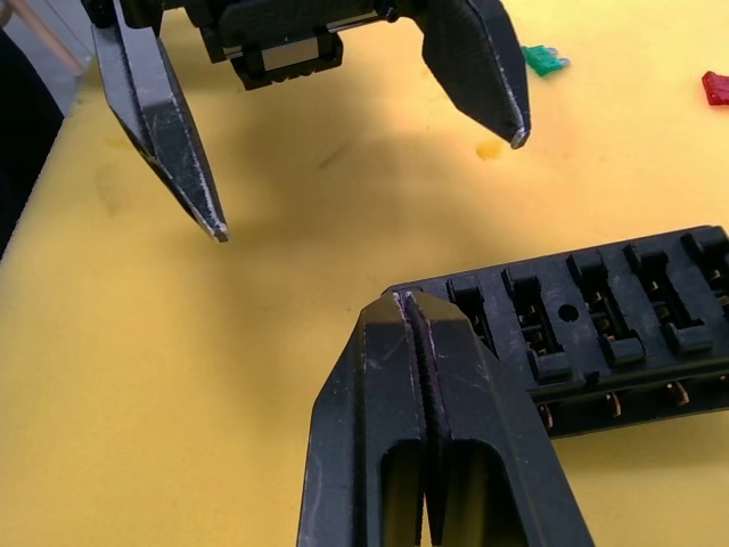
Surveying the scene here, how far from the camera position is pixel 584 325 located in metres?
0.115

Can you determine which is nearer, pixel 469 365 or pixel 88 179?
pixel 469 365

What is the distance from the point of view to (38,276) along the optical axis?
15.3 centimetres

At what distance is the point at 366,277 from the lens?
6.01 inches

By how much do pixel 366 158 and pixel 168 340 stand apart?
100 millimetres

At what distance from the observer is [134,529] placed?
115 mm

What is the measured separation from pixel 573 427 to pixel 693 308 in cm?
4.3

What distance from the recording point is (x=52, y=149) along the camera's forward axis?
0.184 metres

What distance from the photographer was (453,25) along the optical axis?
0.424 feet

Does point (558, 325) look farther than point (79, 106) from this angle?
No

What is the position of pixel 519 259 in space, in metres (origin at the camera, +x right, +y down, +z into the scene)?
(0.054, -0.004, 0.157)

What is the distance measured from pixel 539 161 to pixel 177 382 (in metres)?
0.156

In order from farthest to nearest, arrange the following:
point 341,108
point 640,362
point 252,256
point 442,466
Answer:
point 341,108, point 252,256, point 640,362, point 442,466

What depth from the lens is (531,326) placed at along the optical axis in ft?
0.386

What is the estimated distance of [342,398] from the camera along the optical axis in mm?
66

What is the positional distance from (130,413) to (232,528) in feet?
0.147

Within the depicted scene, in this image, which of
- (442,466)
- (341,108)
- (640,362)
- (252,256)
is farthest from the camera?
(341,108)

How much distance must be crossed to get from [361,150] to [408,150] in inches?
0.75

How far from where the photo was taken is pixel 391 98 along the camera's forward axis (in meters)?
0.199

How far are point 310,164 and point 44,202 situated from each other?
0.103 m

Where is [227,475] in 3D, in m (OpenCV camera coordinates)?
(-0.038, 0.056, 0.121)

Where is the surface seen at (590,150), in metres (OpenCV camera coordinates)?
(0.093, -0.050, 0.183)
